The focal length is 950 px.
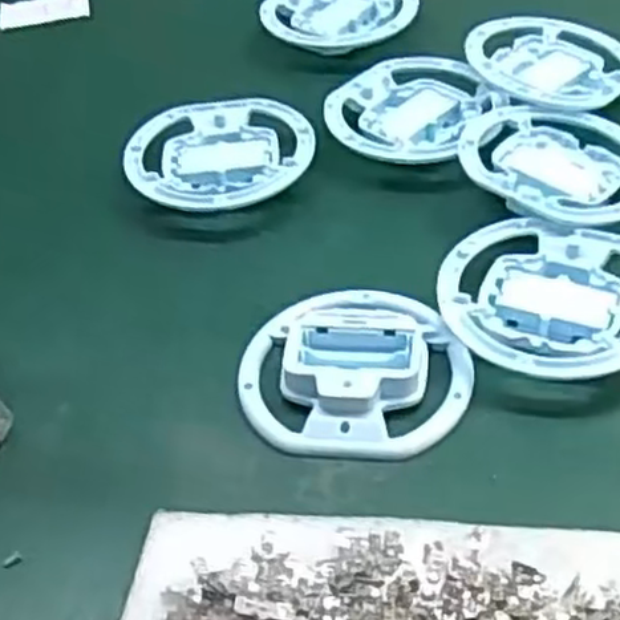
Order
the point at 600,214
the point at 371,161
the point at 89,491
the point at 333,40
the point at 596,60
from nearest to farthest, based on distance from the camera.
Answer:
the point at 89,491, the point at 600,214, the point at 371,161, the point at 596,60, the point at 333,40

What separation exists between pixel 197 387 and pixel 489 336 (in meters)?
0.14

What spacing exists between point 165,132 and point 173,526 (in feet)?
0.92

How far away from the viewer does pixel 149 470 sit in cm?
41.1

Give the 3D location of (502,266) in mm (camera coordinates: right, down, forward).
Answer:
(95, -22, 463)

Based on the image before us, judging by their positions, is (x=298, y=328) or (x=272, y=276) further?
(x=272, y=276)

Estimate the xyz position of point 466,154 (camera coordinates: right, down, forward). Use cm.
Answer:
(8.4, -8.3, 50.6)

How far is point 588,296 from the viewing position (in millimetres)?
447

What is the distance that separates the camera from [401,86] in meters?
0.60

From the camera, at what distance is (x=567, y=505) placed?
1.250 ft

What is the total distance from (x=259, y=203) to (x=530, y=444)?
21.3cm

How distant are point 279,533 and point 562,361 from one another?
0.15 meters

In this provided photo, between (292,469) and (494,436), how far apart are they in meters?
0.09

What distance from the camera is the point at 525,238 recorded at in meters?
0.47

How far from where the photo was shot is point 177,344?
466mm

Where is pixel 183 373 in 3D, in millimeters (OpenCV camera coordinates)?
(-60, 30, 451)

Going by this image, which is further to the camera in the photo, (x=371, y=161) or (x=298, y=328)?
(x=371, y=161)

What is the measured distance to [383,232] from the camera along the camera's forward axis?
513mm

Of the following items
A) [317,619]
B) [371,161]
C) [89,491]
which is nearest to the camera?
[317,619]

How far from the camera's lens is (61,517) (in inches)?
15.71

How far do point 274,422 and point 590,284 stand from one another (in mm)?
167

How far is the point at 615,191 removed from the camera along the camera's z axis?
0.50 metres

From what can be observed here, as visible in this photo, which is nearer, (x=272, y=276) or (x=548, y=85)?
(x=272, y=276)
